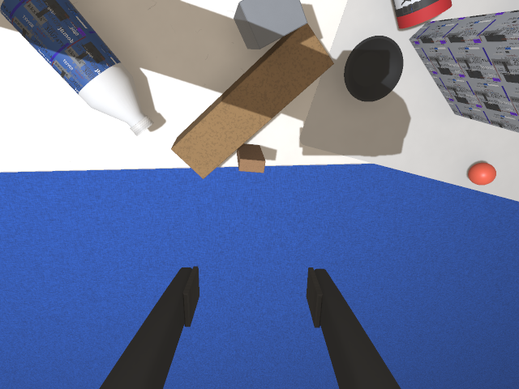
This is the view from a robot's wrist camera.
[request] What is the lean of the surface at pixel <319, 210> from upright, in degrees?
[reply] 90 deg.
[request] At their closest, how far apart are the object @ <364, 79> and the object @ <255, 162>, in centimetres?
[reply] 15.1 centimeters.
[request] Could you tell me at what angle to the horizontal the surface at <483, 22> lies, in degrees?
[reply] 90 deg.
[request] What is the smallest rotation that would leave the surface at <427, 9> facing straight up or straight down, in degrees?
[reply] 21 deg.
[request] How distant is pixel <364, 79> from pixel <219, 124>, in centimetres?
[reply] 22.9 centimeters.
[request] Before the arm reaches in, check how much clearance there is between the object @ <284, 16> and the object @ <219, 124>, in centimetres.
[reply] 0.8 centimeters.
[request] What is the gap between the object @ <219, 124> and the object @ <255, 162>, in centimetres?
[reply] 0.9 centimeters.
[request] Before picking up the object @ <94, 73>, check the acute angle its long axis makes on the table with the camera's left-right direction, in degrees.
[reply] 56 deg.
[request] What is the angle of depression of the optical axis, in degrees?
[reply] 63 deg.
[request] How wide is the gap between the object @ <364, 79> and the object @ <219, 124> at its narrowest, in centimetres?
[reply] 3.0 centimeters.
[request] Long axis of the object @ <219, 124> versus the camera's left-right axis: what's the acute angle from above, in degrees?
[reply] 41 deg.
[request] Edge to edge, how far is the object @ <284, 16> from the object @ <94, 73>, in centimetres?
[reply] 15.0 centimeters.
